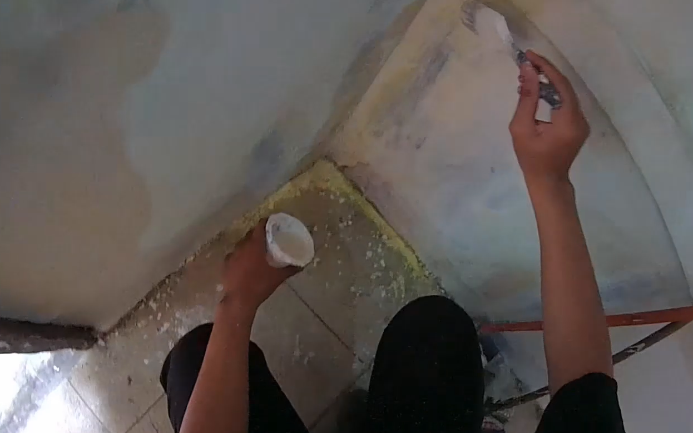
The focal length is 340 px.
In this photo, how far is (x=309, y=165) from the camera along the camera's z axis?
0.942 meters

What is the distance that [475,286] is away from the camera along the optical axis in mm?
814

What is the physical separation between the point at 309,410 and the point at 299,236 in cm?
45.4

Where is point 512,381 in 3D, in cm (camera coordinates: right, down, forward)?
(47.8, 47.0, 82.0)

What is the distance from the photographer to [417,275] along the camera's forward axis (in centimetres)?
94.2

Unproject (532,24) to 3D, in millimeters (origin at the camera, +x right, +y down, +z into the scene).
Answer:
(237, -268, 356)

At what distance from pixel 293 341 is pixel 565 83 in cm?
75.5

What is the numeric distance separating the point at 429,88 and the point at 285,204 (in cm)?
48.9

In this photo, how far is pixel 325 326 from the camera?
819mm

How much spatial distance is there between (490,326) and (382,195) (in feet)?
1.503

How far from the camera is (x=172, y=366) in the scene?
0.449m

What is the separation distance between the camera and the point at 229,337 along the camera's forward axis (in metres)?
0.418

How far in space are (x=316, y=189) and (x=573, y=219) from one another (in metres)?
0.710

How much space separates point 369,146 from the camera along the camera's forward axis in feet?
2.671

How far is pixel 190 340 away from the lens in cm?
47.5

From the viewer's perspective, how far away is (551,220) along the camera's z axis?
13.09 inches

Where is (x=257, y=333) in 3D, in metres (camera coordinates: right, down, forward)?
(-0.217, 0.272, 0.762)
